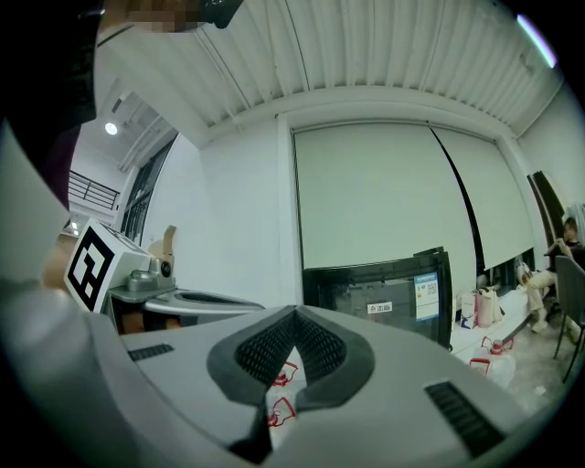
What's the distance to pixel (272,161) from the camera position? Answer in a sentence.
Pixel (272,161) has a depth from the camera of 1.155 meters.
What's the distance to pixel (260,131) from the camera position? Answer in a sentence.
Pixel (260,131) has a depth from the camera of 1.319 meters.
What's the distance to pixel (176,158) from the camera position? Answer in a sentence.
Pixel (176,158) has a depth from the camera of 1.793 meters.
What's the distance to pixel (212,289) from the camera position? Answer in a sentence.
Pixel (212,289) has a depth from the camera of 1.050 meters.
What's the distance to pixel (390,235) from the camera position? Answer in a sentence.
Pixel (390,235) has a depth from the camera of 0.954 meters.
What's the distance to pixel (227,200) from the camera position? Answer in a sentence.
Pixel (227,200) has a depth from the camera of 1.195 meters.
